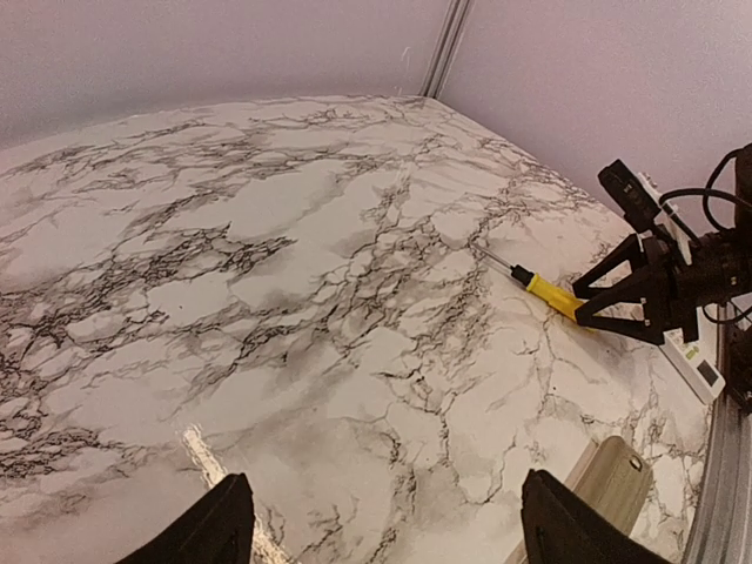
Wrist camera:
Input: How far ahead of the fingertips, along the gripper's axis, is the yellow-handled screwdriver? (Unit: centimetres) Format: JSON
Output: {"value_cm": 24.2}
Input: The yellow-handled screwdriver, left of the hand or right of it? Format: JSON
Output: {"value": "right"}
